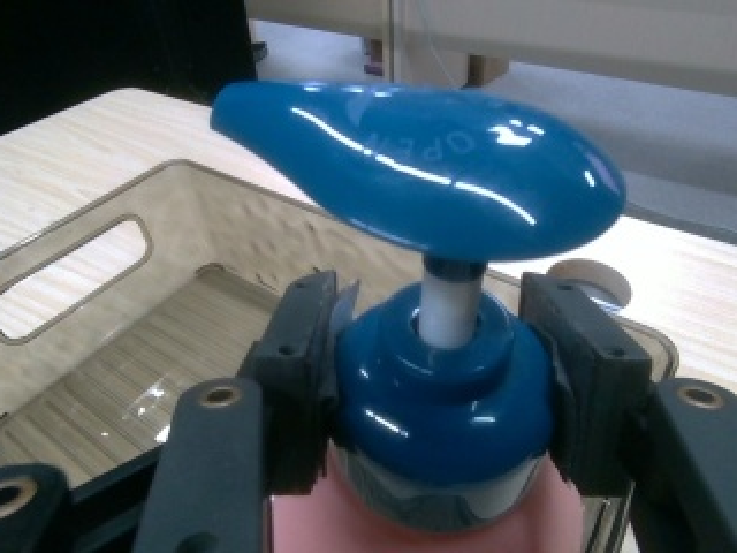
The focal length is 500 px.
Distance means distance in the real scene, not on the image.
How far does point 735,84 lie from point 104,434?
148.9cm

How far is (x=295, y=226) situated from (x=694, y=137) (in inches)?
74.23

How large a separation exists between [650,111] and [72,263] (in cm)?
204.3

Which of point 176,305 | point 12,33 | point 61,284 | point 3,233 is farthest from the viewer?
point 12,33

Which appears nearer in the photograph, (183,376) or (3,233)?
(183,376)

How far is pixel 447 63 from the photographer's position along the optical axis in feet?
5.621

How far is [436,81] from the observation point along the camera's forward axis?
1.701 meters

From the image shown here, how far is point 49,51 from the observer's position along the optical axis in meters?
1.051

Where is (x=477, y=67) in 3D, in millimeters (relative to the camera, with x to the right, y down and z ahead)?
(434, -826, 1966)

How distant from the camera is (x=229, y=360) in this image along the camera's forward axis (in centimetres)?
26.9

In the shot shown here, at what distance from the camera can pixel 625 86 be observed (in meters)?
1.999

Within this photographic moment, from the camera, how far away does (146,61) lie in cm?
128.6

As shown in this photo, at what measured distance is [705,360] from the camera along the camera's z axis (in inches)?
9.87

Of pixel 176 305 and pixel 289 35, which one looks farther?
pixel 289 35

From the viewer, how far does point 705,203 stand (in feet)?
4.613

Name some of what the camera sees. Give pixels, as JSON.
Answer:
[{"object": "pink pump bottle", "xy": [436, 425]}]

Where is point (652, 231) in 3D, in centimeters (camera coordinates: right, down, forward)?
(19.2, -3.0, 33.1)

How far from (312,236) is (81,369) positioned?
0.142m
